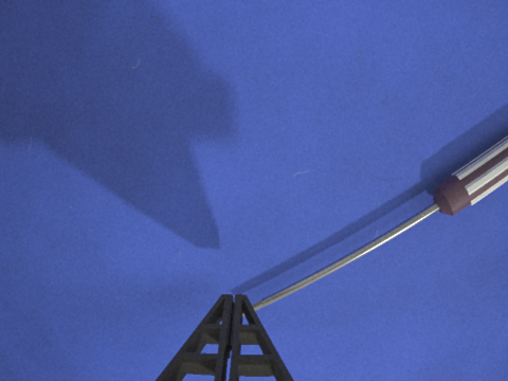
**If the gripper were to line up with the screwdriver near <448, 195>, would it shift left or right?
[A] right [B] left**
A

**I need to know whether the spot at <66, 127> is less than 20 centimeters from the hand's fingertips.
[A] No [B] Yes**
B

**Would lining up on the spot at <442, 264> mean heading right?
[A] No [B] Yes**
B

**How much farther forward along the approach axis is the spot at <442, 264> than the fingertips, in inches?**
0.6 inches

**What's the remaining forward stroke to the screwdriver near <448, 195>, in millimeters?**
6 millimeters

